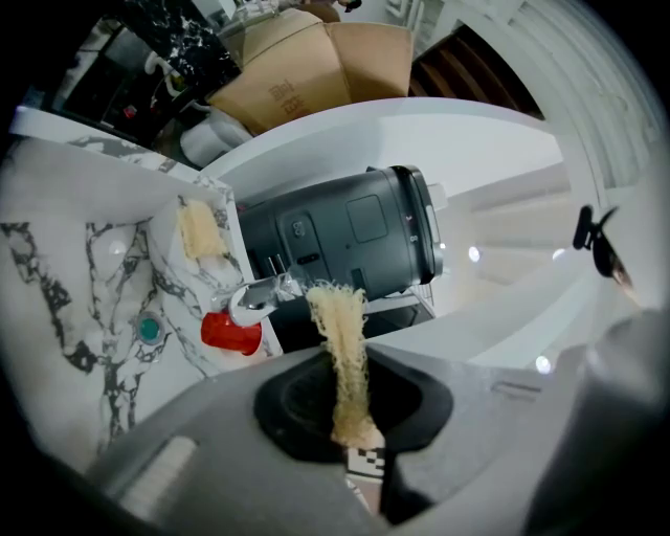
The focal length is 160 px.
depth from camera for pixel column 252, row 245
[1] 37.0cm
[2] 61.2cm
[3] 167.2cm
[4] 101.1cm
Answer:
[2]
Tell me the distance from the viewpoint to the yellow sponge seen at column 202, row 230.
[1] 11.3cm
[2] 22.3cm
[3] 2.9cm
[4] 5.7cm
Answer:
[2]
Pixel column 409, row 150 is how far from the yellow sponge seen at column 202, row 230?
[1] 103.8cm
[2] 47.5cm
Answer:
[1]
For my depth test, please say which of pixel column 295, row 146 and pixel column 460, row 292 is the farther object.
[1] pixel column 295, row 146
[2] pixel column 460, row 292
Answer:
[2]
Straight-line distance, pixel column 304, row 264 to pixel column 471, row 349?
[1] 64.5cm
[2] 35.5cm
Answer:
[1]
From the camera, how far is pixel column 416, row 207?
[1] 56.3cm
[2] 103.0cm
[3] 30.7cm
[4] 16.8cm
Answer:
[1]
